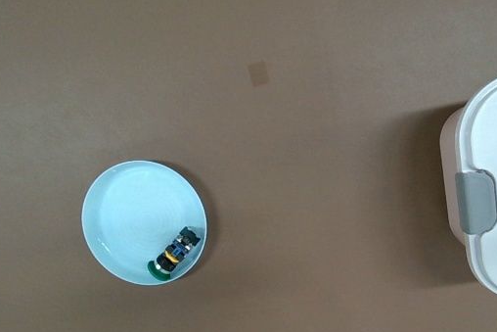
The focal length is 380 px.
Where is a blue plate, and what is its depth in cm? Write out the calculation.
Location: (140, 203)
Edge pixels: (98, 177), (189, 267)
Apparent size = sqrt((189 - 98)^2 + (267 - 177)^2) = 128 px
True size ≈ 18.7 cm
Distance = focal length * true size / apparent size = 380 * 18.7 / 128 = 55.5 cm
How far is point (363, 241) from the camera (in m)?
0.557
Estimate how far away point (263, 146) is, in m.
0.540
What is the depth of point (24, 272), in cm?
59.7
